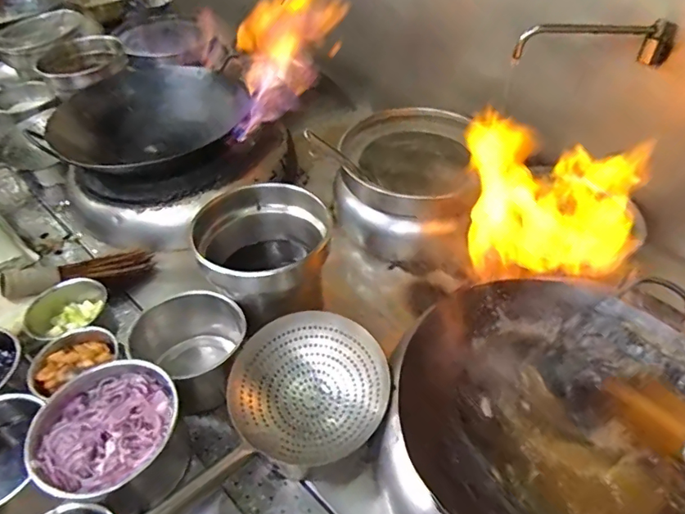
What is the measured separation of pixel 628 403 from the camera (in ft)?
1.996

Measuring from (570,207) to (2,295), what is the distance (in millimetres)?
882

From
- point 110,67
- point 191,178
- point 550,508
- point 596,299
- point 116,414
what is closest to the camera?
point 550,508

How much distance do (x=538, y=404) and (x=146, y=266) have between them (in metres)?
0.710

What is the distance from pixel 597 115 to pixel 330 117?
612 mm

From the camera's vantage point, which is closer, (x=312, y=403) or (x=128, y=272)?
(x=312, y=403)

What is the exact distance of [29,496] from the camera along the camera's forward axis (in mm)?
647

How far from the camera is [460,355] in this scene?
596 millimetres

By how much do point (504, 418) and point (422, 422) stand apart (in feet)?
0.436

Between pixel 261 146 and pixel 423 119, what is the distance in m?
0.368

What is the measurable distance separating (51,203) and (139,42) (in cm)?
54.1

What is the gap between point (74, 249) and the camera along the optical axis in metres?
0.951

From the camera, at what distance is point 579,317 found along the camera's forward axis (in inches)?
26.42

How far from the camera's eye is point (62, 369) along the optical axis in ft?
2.162

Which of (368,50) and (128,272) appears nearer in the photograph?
(128,272)

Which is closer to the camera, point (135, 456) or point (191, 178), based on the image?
point (135, 456)

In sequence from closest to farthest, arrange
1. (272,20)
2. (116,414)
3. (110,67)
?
(116,414) < (272,20) < (110,67)

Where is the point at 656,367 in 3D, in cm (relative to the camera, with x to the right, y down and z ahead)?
(41.1, 14.4, 61.3)

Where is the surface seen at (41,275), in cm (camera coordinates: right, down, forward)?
(-50.1, 3.1, 79.6)

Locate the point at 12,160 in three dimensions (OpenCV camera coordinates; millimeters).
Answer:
(-738, -217, 1072)

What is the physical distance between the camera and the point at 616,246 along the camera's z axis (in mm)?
654

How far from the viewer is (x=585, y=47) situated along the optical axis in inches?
32.19

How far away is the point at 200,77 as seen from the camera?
1070mm
